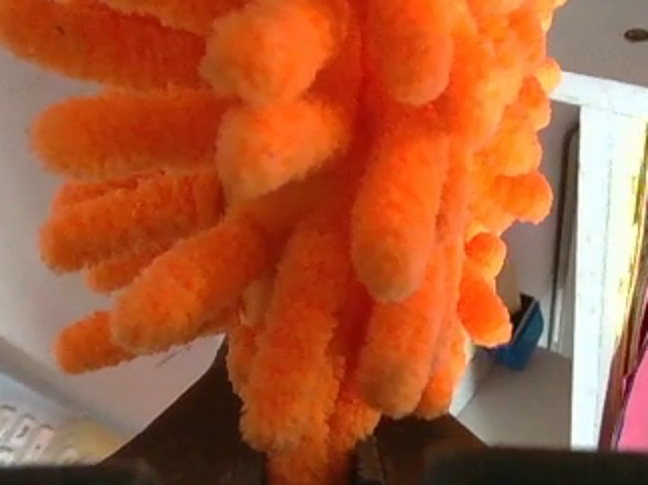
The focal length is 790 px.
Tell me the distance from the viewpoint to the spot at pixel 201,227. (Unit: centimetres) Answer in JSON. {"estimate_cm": 9.2}
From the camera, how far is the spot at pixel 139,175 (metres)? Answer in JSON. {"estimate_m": 0.092}
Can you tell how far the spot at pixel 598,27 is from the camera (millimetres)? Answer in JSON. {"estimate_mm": 253}
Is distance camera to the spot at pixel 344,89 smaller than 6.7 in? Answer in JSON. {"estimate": true}
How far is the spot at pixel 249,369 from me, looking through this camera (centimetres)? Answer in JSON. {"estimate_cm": 8.8}
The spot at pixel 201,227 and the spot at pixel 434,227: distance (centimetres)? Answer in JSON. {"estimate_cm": 2.8}
